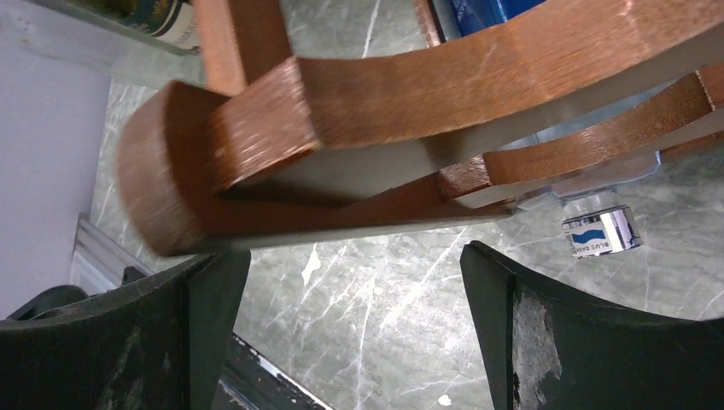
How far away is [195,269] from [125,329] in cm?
3.3

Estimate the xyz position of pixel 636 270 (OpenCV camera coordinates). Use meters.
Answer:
(0.178, 0.045, 0.243)

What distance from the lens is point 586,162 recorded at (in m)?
0.146

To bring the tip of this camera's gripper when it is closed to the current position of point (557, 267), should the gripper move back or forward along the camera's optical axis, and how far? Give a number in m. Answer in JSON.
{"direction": "forward", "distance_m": 0.119}

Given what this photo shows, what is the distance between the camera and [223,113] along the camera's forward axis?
62 mm

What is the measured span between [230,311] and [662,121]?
0.166m

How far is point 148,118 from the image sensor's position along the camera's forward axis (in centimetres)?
6.1

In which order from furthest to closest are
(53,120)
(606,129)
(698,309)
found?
(53,120) > (698,309) > (606,129)

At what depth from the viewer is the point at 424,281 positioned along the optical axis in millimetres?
321

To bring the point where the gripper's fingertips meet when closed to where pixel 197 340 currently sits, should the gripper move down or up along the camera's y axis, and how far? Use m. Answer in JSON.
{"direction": "down", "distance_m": 0.021}

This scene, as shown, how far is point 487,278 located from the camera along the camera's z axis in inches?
4.66

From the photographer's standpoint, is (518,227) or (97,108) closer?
(518,227)

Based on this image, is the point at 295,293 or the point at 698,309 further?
the point at 295,293

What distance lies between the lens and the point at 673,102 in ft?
0.405

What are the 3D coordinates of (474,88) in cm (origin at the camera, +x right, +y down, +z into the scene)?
(1.6, -1.8, 5.7)

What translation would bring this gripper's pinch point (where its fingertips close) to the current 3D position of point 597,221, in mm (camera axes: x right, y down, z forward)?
(125, -9, 42)

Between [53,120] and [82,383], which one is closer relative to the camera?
[82,383]

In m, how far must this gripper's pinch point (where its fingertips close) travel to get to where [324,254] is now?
0.235

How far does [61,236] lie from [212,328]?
2.419 ft

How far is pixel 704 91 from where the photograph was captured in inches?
4.49

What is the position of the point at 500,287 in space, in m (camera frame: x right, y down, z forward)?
(0.038, 0.024, 0.107)

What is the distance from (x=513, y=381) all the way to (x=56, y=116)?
2.477 feet

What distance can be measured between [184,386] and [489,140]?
0.326ft

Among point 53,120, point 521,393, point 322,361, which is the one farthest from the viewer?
point 53,120

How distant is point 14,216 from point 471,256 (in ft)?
2.489

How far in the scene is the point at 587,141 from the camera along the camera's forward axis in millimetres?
145

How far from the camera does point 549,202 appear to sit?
272mm
